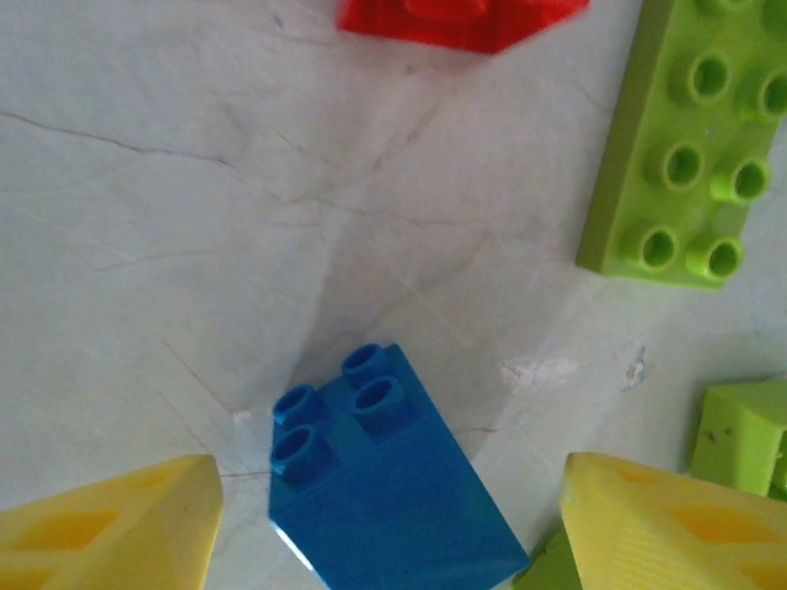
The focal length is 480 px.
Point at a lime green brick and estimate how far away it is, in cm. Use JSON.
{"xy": [701, 110], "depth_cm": 9.2}
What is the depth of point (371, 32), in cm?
8.6
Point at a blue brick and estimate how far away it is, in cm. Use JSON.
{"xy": [381, 503], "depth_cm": 7.7}
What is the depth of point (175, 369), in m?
0.098
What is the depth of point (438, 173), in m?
0.097
